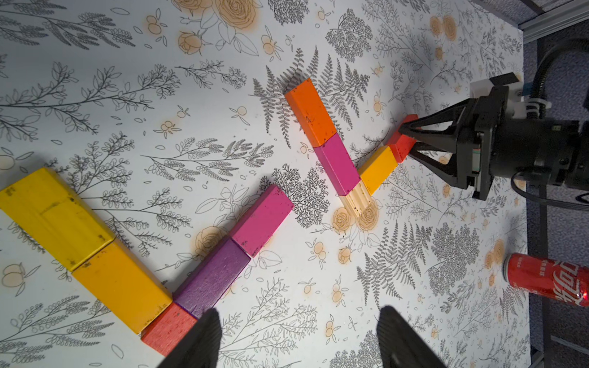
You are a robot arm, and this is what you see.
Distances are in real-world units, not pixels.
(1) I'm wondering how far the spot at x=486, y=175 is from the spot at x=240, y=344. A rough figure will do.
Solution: 28 centimeters
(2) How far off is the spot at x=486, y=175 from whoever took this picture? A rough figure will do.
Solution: 24 centimeters
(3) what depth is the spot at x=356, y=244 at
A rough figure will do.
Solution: 30 centimeters
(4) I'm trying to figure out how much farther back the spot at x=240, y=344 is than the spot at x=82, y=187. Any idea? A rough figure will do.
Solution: 6 centimeters
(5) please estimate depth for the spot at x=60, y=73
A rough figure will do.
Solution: 17 centimeters
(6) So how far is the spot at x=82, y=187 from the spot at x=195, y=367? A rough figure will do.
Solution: 16 centimeters
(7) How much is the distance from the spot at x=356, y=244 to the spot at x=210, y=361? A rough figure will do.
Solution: 24 centimeters
